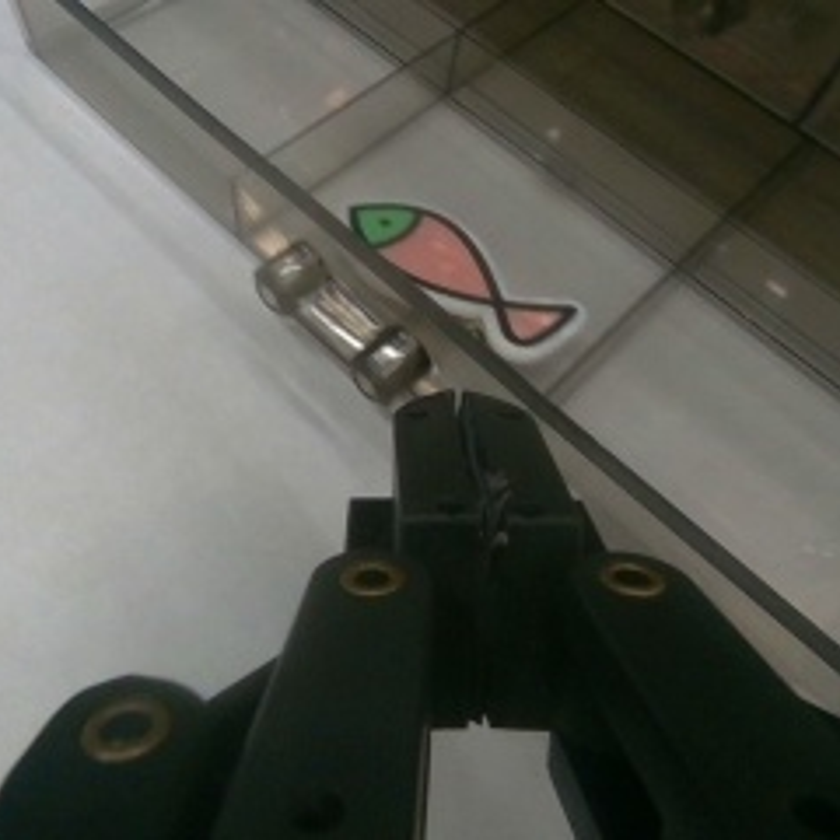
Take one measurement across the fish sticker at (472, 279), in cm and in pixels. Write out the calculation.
True size ≈ 5.0 cm
Edge pixels: (362, 204), (553, 335)
Size in the image = √((553 − 362)² + (335 − 204)²) = 232 px
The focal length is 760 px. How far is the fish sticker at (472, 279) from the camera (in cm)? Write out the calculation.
Depth = focal length × true size ÷ size in the image = 760 × 5.0 ÷ 232 = 16.4 cm
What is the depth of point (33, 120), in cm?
17.1
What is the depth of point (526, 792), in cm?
11.8
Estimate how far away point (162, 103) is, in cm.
14.2
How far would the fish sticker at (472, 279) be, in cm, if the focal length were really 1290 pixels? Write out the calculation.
Depth = focal length × true size ÷ size in the image = 1290 × 5.0 ÷ 232 = 27.8 cm
